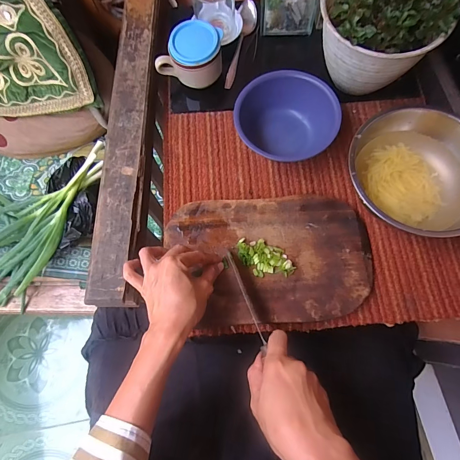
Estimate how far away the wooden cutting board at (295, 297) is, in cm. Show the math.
Endpoints: (164, 245), (367, 233)
True span ≈ 28.8 cm
Apparent span = √((367 − 164)² + (245 − 233)²) = 203 px
Focal length ≈ 310 px
Depth = focal length × true span / apparent span = 310 × 28.8 / 203 = 44.0 cm
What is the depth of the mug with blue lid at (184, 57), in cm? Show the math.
Endpoints: (192, 18), (192, 88)
True span ≈ 11.7 cm
Apparent span = 88 − 18 = 70 px
Depth = focal length × true span / apparent span = 310 × 11.7 / 70 = 51.8 cm
